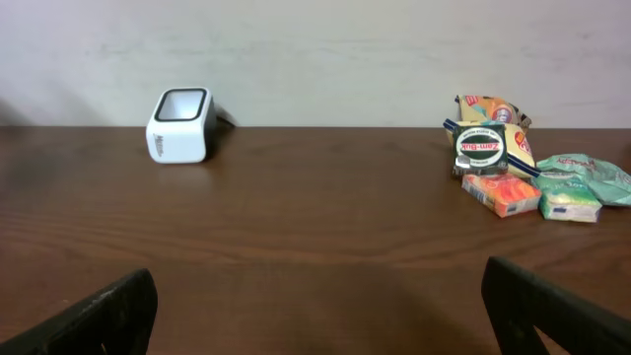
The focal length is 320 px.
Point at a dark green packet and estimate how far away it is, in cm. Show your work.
Pixel: (480, 157)
Edges: (480, 126), (480, 175)
Apparent size = 175 - 126 = 49 px
Physical size ~ 6.6 cm
Distance from the camera = focal length * physical size / apparent size = 320 * 6.6 / 49 = 43.1 cm
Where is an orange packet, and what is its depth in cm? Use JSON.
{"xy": [505, 193], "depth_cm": 37.5}
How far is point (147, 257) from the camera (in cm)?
33.6
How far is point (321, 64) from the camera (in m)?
0.553
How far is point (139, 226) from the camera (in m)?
0.378
